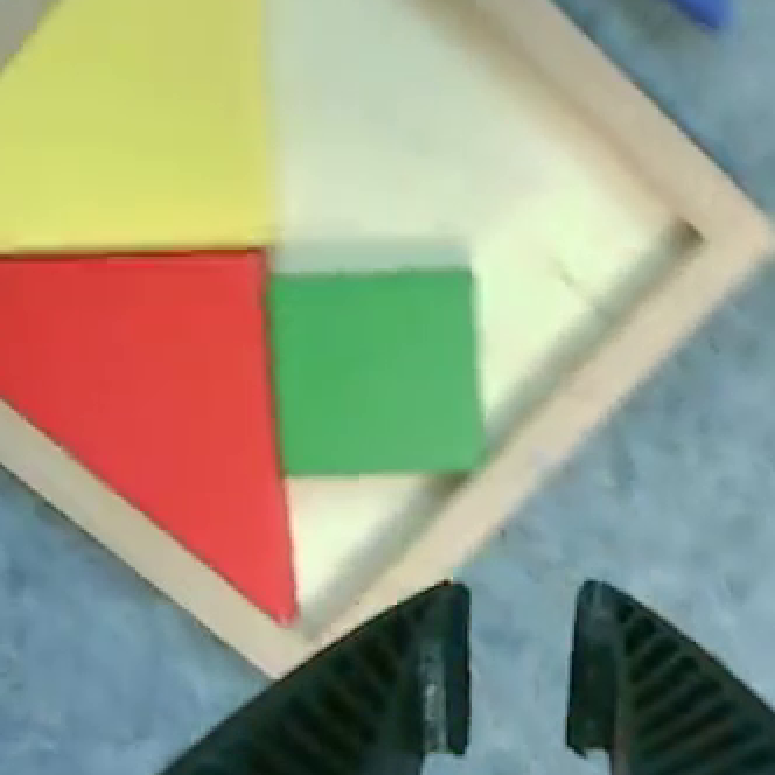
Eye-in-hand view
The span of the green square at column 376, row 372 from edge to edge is 3.5 cm.
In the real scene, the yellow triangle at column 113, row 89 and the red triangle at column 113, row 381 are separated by 4.8 cm, point to point.
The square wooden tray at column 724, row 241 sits 17.7 cm from the camera.
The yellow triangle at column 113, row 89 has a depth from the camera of 16.8 cm.
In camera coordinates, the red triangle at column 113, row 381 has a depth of 17.9 cm.
